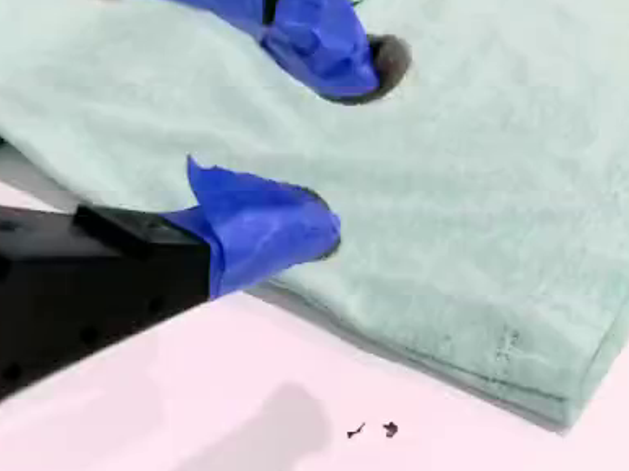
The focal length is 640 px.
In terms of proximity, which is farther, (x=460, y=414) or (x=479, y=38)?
(x=479, y=38)

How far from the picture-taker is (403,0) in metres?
0.156

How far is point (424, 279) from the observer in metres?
0.093

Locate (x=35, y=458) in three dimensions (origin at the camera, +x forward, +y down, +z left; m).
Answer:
(0.083, 0.028, 0.035)

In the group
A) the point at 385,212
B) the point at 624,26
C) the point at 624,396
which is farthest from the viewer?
the point at 624,26

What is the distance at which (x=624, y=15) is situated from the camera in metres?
0.147

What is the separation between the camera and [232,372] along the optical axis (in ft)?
0.291

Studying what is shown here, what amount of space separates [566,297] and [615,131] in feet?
0.146

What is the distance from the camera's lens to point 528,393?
0.260 ft

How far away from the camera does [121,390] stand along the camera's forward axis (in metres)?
0.089

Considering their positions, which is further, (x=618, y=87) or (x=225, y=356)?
(x=618, y=87)

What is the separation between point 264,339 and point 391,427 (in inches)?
0.89

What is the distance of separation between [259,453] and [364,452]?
0.042 ft

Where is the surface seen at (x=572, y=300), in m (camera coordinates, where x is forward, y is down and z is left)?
(0.088, 0.009, -0.037)

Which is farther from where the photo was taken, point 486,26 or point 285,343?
point 486,26

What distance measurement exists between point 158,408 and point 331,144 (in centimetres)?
5.7

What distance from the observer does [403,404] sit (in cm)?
8.1

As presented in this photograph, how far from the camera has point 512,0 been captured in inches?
6.10

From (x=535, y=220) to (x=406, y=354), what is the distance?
0.108 feet

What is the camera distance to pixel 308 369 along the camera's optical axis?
87 mm

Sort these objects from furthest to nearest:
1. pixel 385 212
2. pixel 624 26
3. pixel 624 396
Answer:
1. pixel 624 26
2. pixel 385 212
3. pixel 624 396

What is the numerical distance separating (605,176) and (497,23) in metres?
0.057

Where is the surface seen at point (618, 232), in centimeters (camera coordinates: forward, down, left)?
(9.7, -0.1, -4.8)
